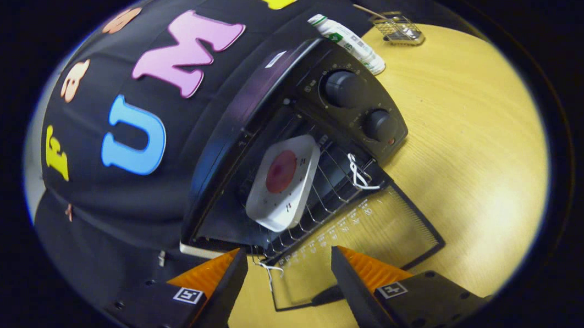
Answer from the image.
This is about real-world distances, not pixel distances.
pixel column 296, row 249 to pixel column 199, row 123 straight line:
56.4 cm.
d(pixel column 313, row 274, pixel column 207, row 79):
68.7 cm.
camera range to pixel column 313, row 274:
23.8 cm.
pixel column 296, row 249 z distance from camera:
29.6 cm.
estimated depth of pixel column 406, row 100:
24.8 cm.
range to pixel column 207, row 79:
50.8 cm.
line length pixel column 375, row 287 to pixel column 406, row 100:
31.2 cm.
